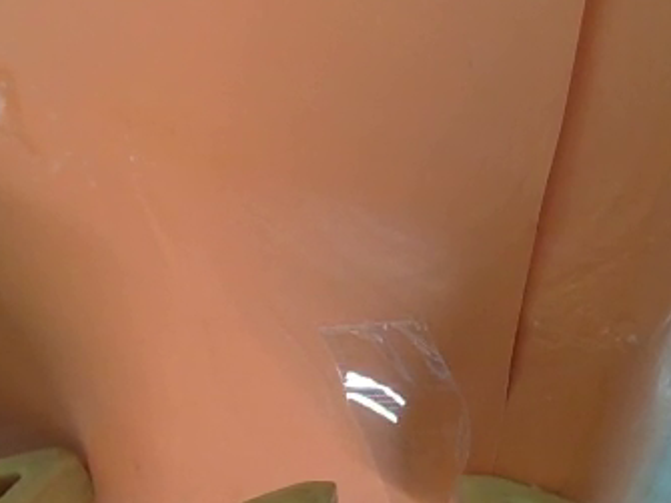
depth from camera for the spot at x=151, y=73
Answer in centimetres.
9.6
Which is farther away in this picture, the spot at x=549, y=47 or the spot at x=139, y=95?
spot at x=139, y=95
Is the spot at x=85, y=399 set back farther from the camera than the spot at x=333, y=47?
Yep.
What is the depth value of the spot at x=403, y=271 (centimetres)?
8.6
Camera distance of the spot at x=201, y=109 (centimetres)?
9.3
